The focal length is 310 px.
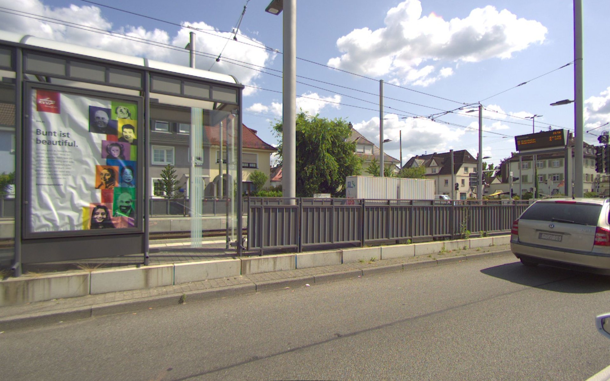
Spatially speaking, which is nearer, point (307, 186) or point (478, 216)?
point (478, 216)

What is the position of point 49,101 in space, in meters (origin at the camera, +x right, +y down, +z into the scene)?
(-3.24, -1.11, 3.94)

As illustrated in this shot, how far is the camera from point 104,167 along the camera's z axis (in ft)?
13.8

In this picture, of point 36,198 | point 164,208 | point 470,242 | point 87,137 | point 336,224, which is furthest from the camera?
point 164,208

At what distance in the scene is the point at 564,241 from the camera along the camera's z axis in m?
5.15

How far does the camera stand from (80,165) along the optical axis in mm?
4113

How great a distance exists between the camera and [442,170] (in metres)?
79.1

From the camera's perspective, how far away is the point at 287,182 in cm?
570

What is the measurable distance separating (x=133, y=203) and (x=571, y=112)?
14.8 metres

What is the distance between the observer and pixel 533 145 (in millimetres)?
12071

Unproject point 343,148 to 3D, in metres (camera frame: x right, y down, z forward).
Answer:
(3.86, -4.60, 33.55)

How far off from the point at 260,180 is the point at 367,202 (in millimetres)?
22350

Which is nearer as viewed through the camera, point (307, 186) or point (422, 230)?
point (422, 230)

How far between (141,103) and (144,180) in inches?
41.1

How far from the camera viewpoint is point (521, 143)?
40.5ft

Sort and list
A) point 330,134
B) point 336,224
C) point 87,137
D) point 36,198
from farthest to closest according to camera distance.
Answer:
point 330,134 > point 336,224 > point 87,137 > point 36,198

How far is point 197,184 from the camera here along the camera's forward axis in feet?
15.9

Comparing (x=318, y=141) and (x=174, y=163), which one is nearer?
(x=174, y=163)

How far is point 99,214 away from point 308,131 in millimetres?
28056

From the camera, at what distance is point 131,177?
4388 millimetres

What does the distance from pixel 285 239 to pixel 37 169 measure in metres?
3.57

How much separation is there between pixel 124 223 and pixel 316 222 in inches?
122

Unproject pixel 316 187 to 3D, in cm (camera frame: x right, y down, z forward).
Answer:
(98, -55, 3236)
